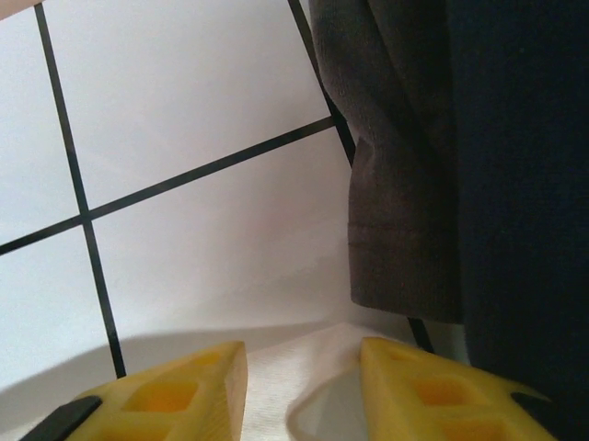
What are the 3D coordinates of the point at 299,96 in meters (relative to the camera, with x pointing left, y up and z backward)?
(-0.002, 0.045, -0.127)

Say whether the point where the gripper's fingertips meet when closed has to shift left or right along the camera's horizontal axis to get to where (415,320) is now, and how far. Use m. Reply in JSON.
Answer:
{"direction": "right", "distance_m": 0.035}

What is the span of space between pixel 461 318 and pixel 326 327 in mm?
42

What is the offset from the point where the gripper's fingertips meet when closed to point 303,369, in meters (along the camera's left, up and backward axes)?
(-0.001, -0.012, -0.022)

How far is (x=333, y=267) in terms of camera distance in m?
0.12

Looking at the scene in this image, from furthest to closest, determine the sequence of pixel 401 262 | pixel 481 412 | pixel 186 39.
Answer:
pixel 186 39 > pixel 401 262 > pixel 481 412

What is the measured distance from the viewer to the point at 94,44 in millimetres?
144

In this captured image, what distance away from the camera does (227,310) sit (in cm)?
12.1

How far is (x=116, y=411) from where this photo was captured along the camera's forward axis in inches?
2.36

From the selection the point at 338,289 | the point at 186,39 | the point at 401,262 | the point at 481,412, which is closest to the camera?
the point at 481,412

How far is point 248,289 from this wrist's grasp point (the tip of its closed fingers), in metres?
0.04

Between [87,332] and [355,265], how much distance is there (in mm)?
98

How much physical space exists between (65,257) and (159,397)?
0.09 metres

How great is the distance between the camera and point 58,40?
0.483ft

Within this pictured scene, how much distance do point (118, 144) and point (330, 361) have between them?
10.9cm

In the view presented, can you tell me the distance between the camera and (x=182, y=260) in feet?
0.41

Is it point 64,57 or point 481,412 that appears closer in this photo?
point 481,412

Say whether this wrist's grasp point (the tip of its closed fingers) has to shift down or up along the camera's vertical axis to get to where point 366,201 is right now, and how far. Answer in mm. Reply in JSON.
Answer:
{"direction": "up", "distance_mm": 41}

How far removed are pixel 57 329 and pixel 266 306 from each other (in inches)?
3.09

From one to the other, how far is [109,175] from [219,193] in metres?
0.04

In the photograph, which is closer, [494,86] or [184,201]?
[494,86]

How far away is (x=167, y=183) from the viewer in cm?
13.1

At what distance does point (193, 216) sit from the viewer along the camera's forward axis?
128mm

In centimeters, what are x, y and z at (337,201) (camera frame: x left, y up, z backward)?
(-1.4, 0.8, -12.0)

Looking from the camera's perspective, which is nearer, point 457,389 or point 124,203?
point 457,389

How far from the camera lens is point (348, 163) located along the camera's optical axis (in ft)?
0.40

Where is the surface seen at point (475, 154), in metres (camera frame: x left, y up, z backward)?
(-0.033, 0.013, -0.065)
